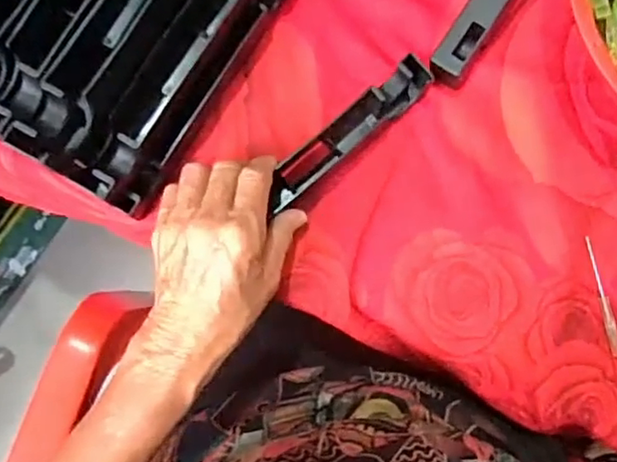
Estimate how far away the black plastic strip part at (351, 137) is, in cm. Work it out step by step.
Edge pixels: (268, 204), (427, 69)
Real span ≈ 13.9 cm
Span in pixels = √((427 - 268)² + (204 - 69)²) = 209 px
Focal length ≈ 600 px
Distance from the camera = focal length · real span / span in pixels = 600 · 13.9 / 209 = 39.9 cm
